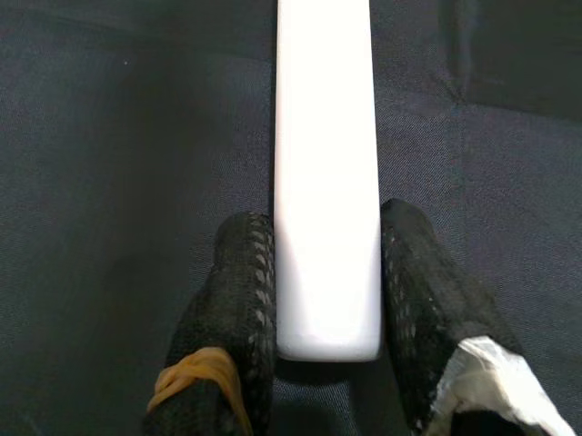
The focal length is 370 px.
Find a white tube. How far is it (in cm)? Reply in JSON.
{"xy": [326, 161], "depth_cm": 9.4}
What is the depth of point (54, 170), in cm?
12.3
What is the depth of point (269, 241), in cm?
8.5
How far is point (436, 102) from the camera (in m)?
0.137
